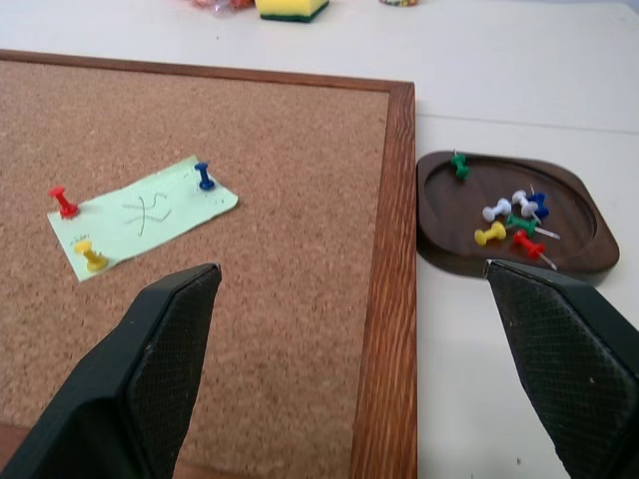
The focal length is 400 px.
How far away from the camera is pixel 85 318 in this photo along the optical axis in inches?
5.64

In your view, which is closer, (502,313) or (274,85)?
(502,313)

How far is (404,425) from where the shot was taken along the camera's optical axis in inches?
4.56

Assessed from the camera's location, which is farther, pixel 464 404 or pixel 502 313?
pixel 464 404

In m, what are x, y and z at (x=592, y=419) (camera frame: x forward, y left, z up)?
(0.064, -0.047, -0.030)

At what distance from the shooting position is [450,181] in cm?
21.1

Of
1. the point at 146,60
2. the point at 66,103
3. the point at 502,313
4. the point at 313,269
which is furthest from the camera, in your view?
the point at 146,60

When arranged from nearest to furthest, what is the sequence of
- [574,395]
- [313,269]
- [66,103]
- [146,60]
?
[574,395]
[313,269]
[66,103]
[146,60]

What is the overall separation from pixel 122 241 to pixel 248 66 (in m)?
0.23

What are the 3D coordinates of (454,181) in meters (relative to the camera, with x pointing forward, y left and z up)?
(0.211, -0.077, 0.032)

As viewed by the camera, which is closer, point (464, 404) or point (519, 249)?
point (464, 404)

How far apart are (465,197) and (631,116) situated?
19.8 cm

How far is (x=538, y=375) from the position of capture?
7.9 centimetres

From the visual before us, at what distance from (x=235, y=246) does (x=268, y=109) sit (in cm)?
13.3

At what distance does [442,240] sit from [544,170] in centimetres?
9.0

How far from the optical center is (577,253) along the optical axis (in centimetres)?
17.0

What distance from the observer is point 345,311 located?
0.481 feet

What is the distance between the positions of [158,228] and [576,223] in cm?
19.7

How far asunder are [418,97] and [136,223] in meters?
0.23

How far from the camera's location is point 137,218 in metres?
0.18

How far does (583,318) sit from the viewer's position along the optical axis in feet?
0.22

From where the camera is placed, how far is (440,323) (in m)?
0.15

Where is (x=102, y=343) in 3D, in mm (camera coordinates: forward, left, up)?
(64, 34, -17)
